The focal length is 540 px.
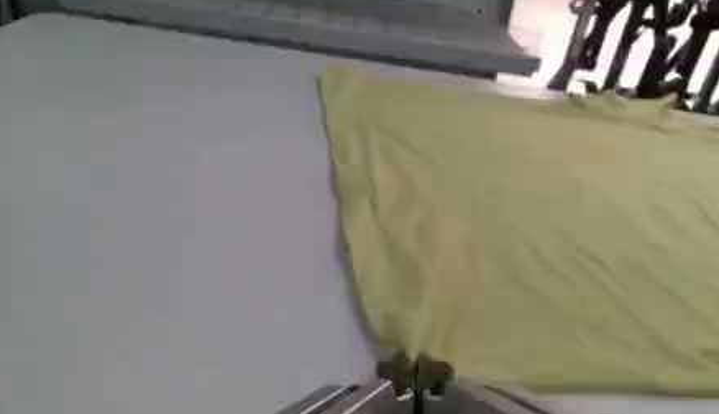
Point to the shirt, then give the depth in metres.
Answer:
[593, 242], 0.339 metres

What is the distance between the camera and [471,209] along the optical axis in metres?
0.352

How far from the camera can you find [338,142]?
0.414 metres

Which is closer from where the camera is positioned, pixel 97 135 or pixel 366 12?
pixel 97 135

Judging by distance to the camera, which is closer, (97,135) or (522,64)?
(97,135)

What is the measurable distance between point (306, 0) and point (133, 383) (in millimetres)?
1109

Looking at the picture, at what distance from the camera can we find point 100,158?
34.0 cm

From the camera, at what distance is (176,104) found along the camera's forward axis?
1.424 ft

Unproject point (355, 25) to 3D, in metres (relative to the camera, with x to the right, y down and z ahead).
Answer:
(-0.007, -0.350, 1.071)

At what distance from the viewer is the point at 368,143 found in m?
0.421

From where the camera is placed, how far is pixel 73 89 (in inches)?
16.86

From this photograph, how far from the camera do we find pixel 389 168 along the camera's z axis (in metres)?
0.388

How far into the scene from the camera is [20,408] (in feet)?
0.596

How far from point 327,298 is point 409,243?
0.071 metres

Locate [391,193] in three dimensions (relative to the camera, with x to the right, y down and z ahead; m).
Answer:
(0.021, -0.009, 0.356)

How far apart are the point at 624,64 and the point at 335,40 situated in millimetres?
659
